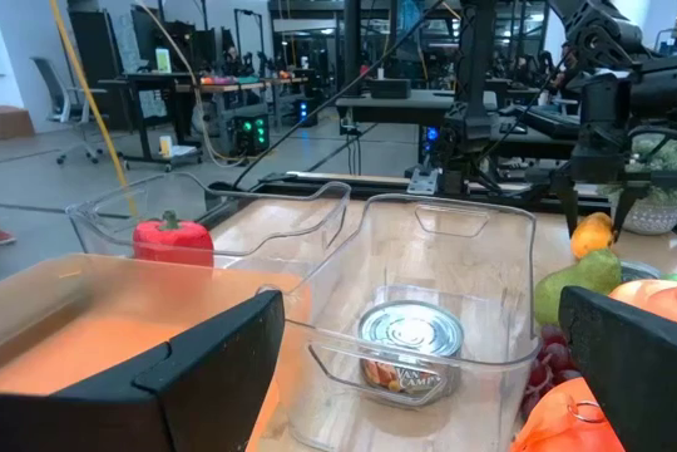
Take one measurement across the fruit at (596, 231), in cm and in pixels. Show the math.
True span ≈ 5.6 cm
Endpoints: (570, 243), (612, 225)
Apparent span = sqrt((612 - 570)^2 + (243 - 225)^2) = 46 px
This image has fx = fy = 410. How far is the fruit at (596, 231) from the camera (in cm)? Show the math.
Depth = focal length * true span / apparent span = 410 * 5.6 / 46 = 49.9 cm
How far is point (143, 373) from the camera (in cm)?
6.3
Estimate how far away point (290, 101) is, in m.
4.696
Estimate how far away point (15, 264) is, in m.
2.103
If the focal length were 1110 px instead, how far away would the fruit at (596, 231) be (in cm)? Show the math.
Depth = focal length * true span / apparent span = 1110 * 5.6 / 46 = 135.1 cm
